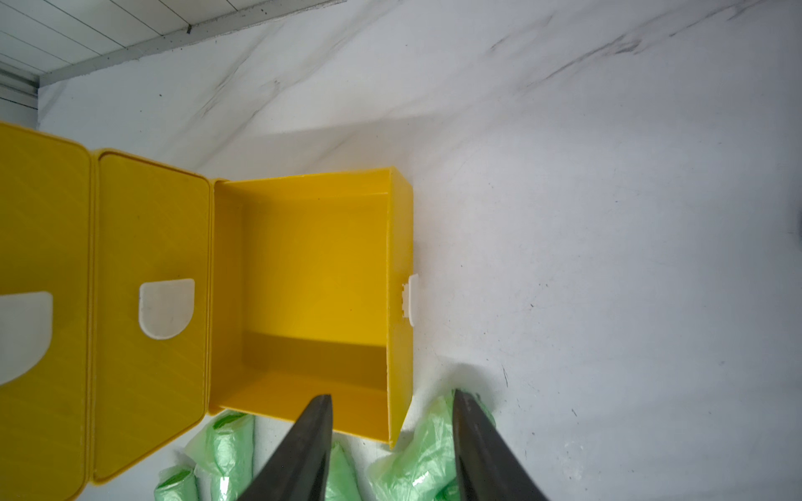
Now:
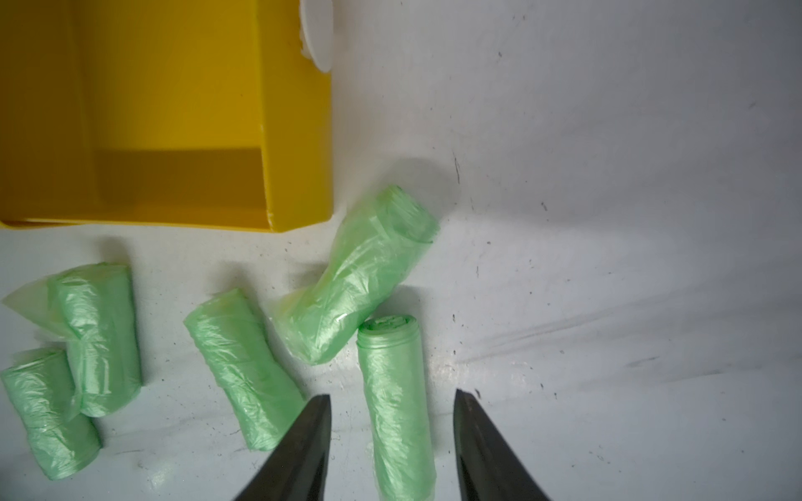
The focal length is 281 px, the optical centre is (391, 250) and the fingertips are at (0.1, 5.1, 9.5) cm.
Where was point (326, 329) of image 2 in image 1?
[413, 499]
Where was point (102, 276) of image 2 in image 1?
[241, 424]
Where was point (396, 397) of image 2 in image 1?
out of view
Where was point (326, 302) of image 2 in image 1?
[413, 477]
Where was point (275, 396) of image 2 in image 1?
out of view
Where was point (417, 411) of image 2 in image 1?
out of view
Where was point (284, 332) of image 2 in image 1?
[379, 493]
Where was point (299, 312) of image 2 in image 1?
[391, 480]
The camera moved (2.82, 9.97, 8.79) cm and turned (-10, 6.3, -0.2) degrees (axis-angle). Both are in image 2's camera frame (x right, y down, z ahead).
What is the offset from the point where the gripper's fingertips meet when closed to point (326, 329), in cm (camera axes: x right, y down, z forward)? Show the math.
Match in image 1: (413, 499)
Lens distortion: small, but non-square pixels can throw off triangulation
Depth ≈ 16.3 cm
Right of the camera ≈ -3.8 cm
Down from the camera ≈ 4.3 cm
From the fingertips = (right, down, depth) − fingertips = (-3.8, 4.3, 16.3) − (0.1, 5.1, 9.5) = (-3.9, -0.8, 6.8) cm
Between the fingers? no
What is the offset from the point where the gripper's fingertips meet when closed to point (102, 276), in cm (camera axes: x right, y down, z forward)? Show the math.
Match in image 1: (241, 424)
Lens distortion: small
With the camera's turn undone = (241, 424) rotated by (10, -6.3, 0.2) degrees = (214, 370)
Shift in x = 214 − 102 = 112 px
Pixels from centre = 214 − 391 = -177 px
Depth = (focal length × move right − pixels from centre × move ahead) / shift = (281 × 2.82 − (-177) × 8.79) / 112 = (792.42 − (-1555.83)) / 112 = 2348.25 / 112 = 21.0 cm
Right of the camera = (x − centre x) × depth / focal length = (102 − 391) × 21.0 / 281 = -21.6 cm
Down from the camera = (y − centre y) × depth / focal length = (276 − 250) × 21.0 / 281 = 1.9 cm
From the fingertips = (right, down, depth) − fingertips = (-21.6, 1.9, 21.0) − (0.1, 5.1, 9.5) = (-21.7, -3.2, 11.5) cm
Between the fingers? no
